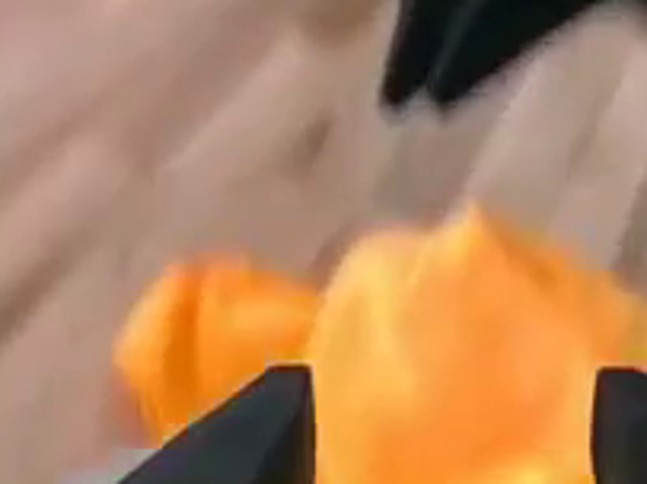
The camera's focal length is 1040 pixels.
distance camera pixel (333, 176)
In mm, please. 535
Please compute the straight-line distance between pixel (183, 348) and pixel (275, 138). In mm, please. 155
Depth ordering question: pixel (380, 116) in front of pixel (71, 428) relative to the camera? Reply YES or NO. NO
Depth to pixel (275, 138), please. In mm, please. 545
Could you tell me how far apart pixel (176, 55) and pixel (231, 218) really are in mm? 121
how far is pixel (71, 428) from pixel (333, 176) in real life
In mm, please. 194
